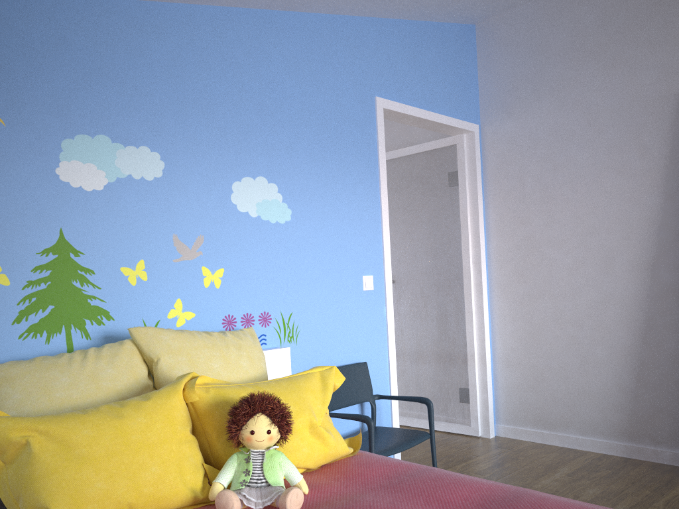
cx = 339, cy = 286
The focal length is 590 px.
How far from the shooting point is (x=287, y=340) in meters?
2.80

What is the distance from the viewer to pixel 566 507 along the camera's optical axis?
5.04 ft

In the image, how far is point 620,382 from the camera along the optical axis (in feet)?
11.2

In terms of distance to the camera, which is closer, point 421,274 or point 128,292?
point 128,292

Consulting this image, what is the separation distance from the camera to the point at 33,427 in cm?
150

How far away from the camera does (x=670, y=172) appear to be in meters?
3.19

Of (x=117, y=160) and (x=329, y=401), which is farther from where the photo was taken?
(x=117, y=160)

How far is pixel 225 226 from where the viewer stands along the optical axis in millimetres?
2577

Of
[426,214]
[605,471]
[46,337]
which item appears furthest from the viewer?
[426,214]

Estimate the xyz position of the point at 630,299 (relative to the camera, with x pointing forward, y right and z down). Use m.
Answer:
(3.37, 1.67, 0.08)

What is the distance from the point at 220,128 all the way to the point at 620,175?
7.50 feet

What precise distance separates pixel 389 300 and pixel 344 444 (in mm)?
1370

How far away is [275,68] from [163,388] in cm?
172

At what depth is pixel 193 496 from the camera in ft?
5.35

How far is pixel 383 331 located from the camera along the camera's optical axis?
3.27 metres

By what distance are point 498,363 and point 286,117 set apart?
7.29ft

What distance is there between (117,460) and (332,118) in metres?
2.10

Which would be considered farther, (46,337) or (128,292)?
(128,292)

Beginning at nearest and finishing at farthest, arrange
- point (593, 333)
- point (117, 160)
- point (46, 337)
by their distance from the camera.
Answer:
point (46, 337)
point (117, 160)
point (593, 333)

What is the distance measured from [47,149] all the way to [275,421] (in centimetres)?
128

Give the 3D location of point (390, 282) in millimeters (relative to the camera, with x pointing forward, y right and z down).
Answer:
(3311, 290, -27)

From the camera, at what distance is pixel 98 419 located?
5.16 feet

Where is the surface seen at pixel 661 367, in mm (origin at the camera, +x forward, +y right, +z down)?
(3259, 1787, 448)
